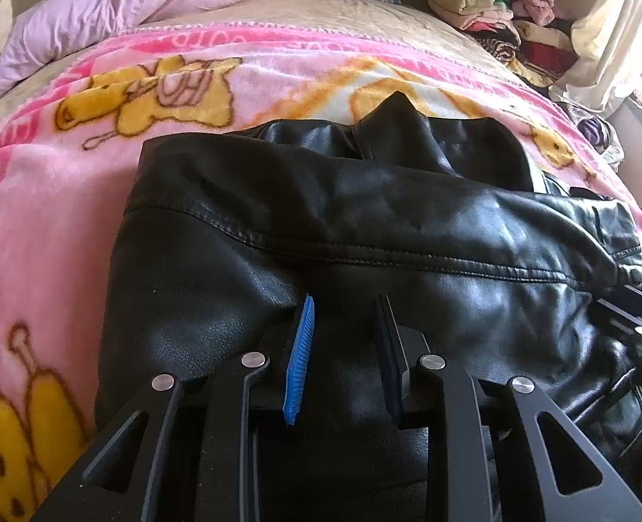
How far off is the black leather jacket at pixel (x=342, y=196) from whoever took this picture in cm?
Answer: 12.6
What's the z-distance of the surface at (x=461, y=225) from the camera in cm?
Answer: 12.8
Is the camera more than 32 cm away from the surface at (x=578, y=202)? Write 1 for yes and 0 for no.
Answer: 0
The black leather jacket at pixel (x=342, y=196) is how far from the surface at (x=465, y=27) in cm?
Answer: 154.8
